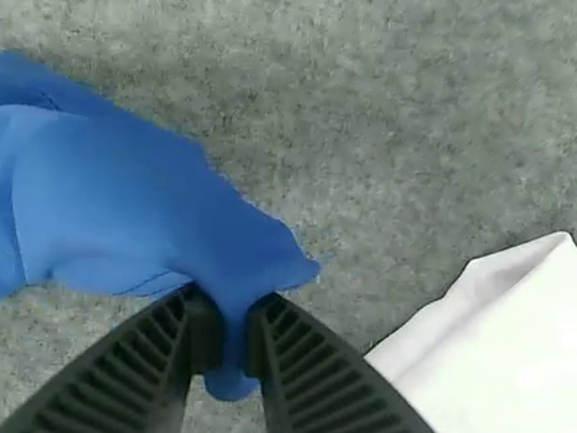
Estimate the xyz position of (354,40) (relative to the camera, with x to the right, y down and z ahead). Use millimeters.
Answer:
(32, -85, 289)

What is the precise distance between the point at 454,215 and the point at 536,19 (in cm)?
10.8

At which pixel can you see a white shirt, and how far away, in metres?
(540, 370), 0.283 metres

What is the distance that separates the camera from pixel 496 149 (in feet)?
0.989

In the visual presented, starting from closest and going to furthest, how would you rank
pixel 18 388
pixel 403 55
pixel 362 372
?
1. pixel 362 372
2. pixel 18 388
3. pixel 403 55

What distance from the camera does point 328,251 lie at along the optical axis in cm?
28.7

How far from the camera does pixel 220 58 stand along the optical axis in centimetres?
27.7

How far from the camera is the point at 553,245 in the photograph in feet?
0.904

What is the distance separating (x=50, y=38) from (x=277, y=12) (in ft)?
0.341

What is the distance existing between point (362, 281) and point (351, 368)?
0.185 m

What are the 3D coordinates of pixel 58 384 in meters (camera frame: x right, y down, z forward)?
(-0.036, 0.026, 0.094)

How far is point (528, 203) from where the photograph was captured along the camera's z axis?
0.304 m

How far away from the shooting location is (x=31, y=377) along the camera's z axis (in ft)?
0.865

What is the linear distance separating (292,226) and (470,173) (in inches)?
3.65

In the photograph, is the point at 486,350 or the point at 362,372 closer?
the point at 362,372

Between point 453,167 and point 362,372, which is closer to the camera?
point 362,372

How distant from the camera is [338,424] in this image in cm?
9.3

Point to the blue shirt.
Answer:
(71, 233)

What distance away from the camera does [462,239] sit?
29.8cm
